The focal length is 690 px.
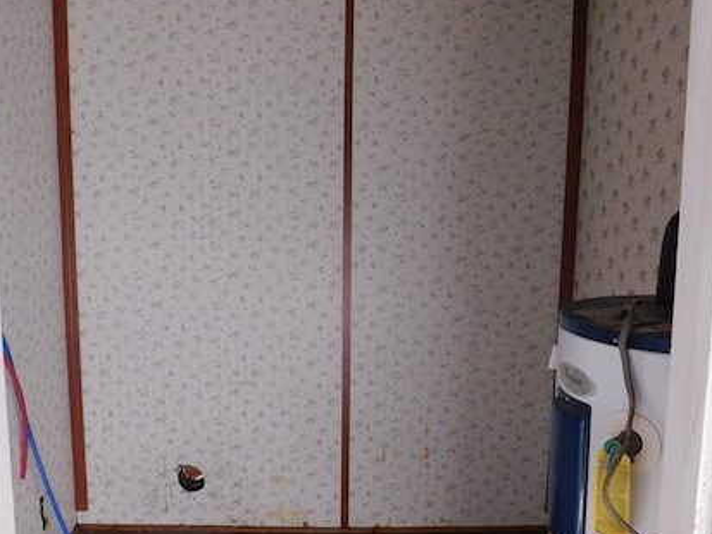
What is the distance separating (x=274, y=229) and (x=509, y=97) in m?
1.01

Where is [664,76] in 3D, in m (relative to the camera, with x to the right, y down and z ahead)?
(0.89, -0.55, 2.10)

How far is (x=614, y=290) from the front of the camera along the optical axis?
239 cm

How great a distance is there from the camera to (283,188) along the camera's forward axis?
105 inches

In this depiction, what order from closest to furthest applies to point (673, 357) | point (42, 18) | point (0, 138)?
point (673, 357) < point (0, 138) < point (42, 18)

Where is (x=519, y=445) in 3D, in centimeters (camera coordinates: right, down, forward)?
(66, 72, 280)

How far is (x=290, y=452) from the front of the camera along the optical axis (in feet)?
8.97

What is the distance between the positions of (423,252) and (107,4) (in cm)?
148

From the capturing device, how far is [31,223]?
2.28 m

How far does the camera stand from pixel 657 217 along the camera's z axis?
6.97 ft

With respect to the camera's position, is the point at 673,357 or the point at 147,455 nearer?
the point at 673,357

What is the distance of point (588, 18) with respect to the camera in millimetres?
2651

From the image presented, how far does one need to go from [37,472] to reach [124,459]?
1.53 feet

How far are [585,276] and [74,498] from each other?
217cm

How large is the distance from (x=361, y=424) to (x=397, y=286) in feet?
1.86

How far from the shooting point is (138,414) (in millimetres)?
2691

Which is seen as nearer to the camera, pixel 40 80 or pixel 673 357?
pixel 673 357

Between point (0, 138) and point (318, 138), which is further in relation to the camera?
point (318, 138)

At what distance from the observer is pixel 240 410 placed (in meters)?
2.71

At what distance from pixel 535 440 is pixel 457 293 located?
0.68 m

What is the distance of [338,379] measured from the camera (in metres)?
2.72

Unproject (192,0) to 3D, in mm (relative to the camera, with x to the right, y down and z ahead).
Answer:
(-604, -974, 2585)

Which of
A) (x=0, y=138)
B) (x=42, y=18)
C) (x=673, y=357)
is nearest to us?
(x=673, y=357)
